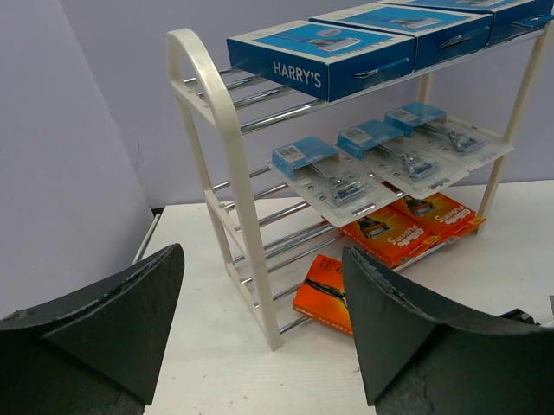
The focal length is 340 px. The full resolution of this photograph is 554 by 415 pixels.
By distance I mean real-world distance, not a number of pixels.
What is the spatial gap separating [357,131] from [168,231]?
451mm

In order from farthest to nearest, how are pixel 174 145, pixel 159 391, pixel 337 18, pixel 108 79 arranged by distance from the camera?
pixel 174 145, pixel 108 79, pixel 159 391, pixel 337 18

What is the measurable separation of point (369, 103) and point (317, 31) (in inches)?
12.03

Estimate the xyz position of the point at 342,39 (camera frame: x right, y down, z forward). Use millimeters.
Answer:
(69, -178, 349)

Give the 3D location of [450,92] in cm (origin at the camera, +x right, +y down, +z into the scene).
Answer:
(33.1, -22.5, 63.7)

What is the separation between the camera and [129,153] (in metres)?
0.74

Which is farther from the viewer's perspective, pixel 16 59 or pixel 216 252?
pixel 216 252

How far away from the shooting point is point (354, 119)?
68.3 cm

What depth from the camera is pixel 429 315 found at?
0.246 ft

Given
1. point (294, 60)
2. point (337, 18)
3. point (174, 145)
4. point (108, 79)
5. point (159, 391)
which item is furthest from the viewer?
point (174, 145)

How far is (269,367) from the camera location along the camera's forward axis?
0.48 m

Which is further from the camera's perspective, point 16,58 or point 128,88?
point 128,88

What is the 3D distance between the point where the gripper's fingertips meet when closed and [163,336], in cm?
5.3

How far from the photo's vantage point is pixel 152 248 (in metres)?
0.71

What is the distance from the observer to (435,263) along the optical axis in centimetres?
59.6

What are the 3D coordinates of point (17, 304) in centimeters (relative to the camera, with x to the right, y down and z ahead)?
(-33.5, 12.1, 43.7)

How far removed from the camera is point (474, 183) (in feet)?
2.46

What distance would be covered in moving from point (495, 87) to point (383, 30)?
40.0cm

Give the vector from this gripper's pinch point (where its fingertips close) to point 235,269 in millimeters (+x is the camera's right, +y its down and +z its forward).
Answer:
(-68, 90, 483)

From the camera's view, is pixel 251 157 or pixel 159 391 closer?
pixel 159 391

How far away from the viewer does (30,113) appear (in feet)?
1.57

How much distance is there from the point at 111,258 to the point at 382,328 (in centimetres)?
66.2

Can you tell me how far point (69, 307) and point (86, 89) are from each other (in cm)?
65.4

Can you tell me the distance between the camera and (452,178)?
18.21 inches

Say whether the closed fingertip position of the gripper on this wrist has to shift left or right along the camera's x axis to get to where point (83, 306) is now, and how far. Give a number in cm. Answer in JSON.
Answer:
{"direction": "left", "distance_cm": 4.0}

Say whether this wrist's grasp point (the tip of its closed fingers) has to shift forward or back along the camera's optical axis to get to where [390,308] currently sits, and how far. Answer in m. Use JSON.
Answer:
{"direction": "back", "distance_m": 0.061}

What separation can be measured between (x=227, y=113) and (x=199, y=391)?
388 mm
